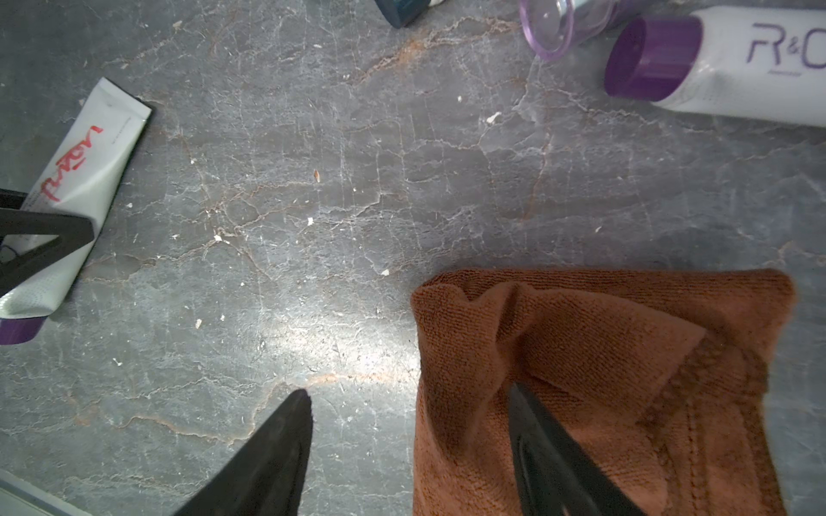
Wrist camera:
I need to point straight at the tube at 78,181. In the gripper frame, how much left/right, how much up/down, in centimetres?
left: 21.7 cm, up: 4.2 cm
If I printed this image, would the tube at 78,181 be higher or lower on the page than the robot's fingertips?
higher
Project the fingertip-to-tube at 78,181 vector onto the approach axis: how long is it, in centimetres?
approximately 12.4 cm
